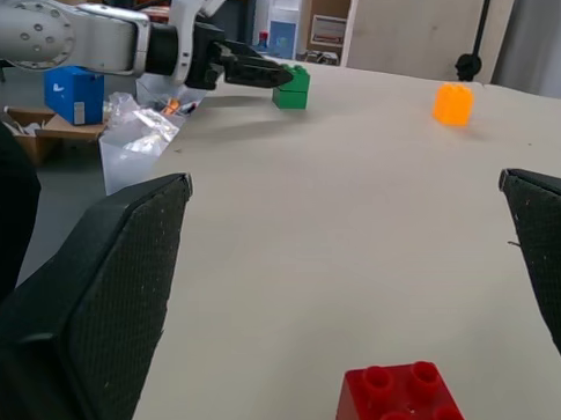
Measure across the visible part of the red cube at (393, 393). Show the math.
Physical size ~ 3.4 cm
Endpoints: (340, 393), (450, 393)
Size in pixels = 450 - 340 = 110 px
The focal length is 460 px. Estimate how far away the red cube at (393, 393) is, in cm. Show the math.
Distance from the camera = focal length * physical size / size in pixels = 460 * 3.4 / 110 = 14.2 cm
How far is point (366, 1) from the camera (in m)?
1.253
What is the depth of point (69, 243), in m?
0.067
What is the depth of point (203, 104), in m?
0.466
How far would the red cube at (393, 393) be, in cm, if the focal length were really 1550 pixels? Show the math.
Distance from the camera = focal length * physical size / size in pixels = 1550 * 3.4 / 110 = 47.9 cm
